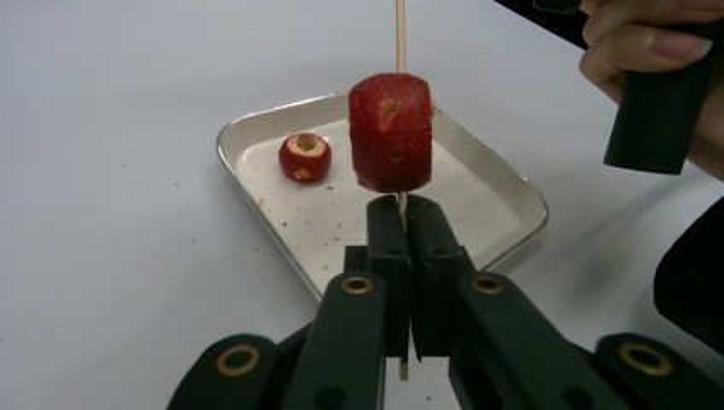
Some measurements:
Q: Am I right that the spot at pixel (139, 96) is closer to the camera than the spot at pixel (222, 284), or not? (yes/no)
A: no
Q: How far are the spot at pixel (270, 111) and the spot at pixel (139, 96) from each other?
A: 9.4 cm
Q: Identify the one closer to the camera: the spot at pixel (432, 60) or the spot at pixel (601, 29).
A: the spot at pixel (601, 29)
